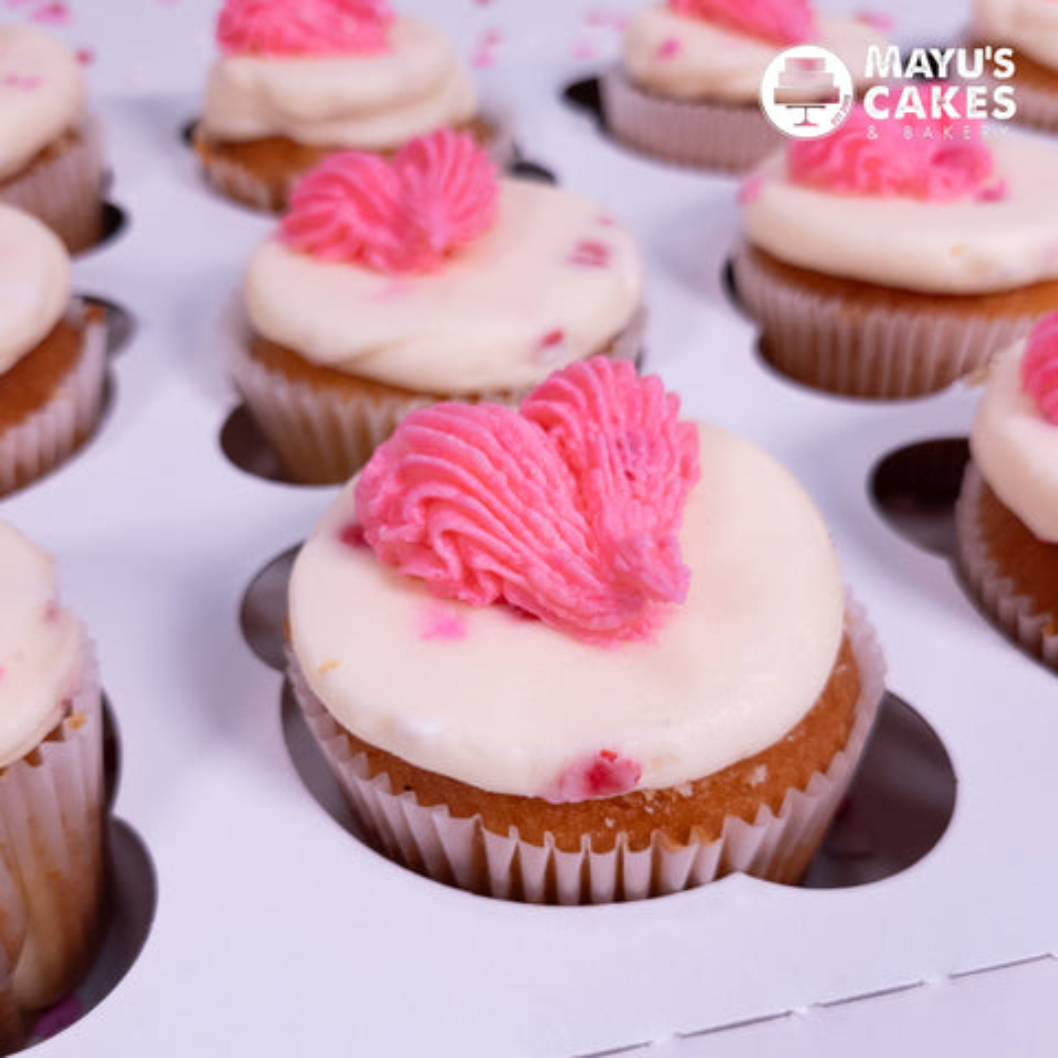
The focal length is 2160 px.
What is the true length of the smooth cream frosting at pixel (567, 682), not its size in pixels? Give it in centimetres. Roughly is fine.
6
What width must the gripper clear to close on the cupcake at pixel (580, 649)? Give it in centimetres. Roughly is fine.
7
